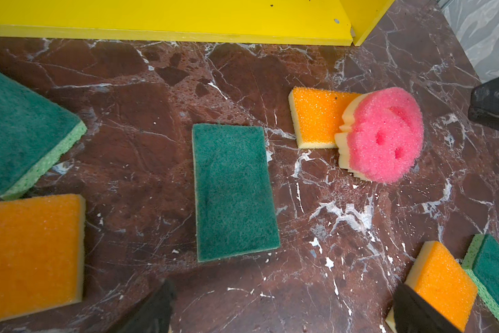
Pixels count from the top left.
Q1. The gripper needs to line up with the green-topped sponge; what side-to-side move does that take (inches)?
A1. left by 1.6 inches

Q2. How far ahead, along the approach direction, is the green-topped sponge from the gripper fingers (inches)?
A2. 4.7 inches

